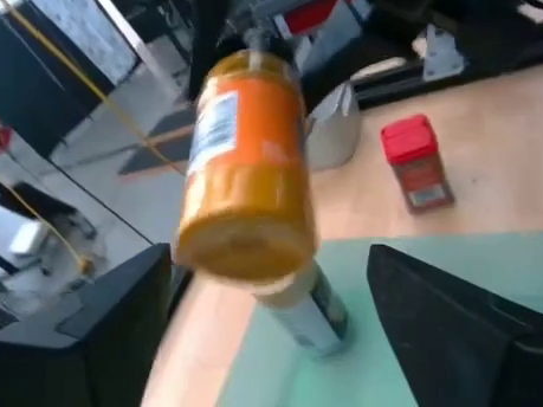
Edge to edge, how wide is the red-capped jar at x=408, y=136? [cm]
4.1 centimetres

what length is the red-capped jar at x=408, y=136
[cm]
9.5 centimetres

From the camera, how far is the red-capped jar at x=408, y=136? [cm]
37.5 centimetres

